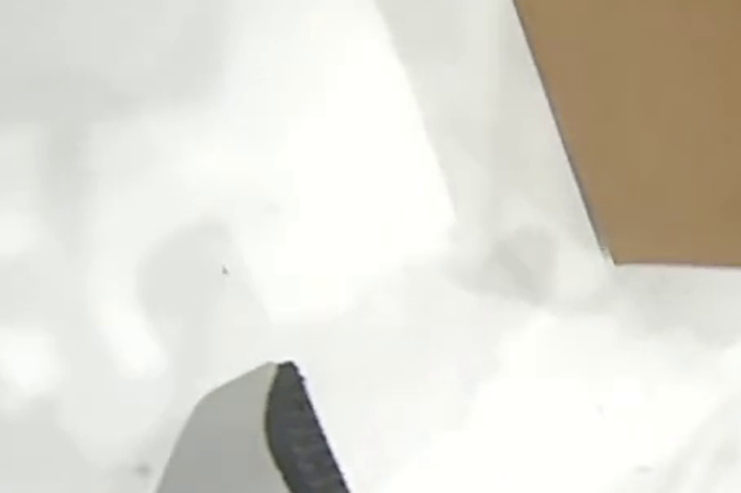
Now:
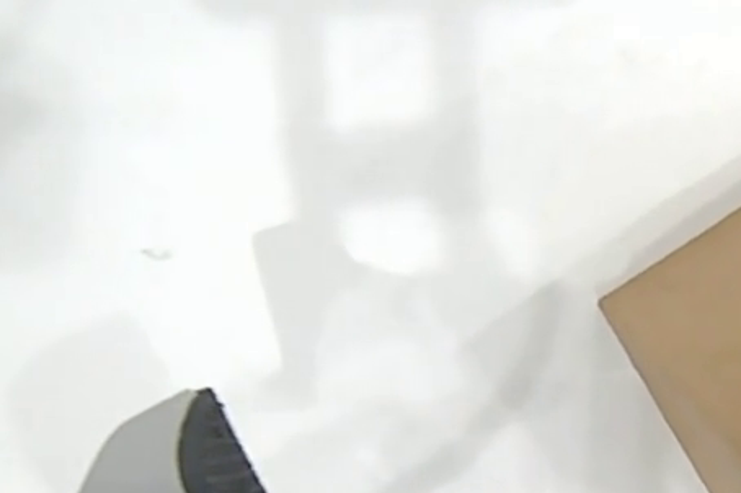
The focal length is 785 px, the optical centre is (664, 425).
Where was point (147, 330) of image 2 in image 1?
out of view
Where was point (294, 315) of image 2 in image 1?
out of view
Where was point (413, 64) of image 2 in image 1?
out of view
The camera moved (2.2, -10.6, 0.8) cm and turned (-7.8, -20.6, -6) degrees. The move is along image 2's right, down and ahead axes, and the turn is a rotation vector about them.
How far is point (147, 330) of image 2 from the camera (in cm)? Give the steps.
In image 1: out of view, so can't triangulate
Estimated depth: about 14.4 cm
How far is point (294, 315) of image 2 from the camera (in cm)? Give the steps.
In image 1: out of view, so can't triangulate
Estimated depth: about 15.1 cm
